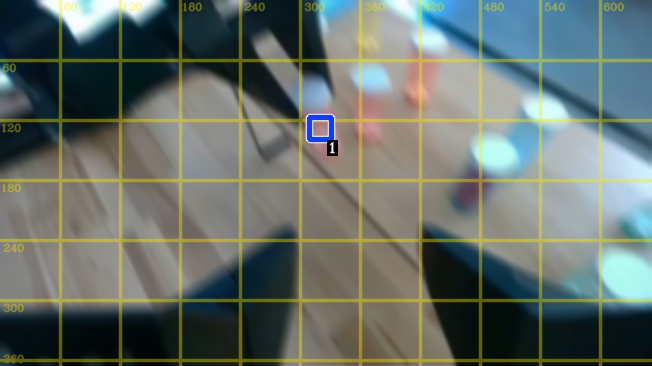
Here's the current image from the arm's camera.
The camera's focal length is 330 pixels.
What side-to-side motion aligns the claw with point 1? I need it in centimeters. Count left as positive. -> +2.0
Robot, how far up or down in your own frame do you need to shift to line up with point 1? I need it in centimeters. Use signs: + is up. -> +0.9
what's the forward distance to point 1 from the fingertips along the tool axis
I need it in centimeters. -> 13.9
